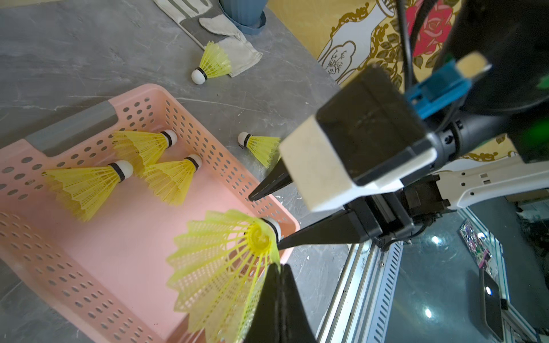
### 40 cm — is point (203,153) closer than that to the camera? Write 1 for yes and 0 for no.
1

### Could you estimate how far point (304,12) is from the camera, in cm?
It's roughly 63.2 cm from the lens.

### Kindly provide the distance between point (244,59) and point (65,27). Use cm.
It's about 31.8 cm.

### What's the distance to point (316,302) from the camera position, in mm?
About 344 mm.

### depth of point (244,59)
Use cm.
I'd estimate 47.2 cm.

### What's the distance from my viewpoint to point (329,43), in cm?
Maybe 64.0 cm.

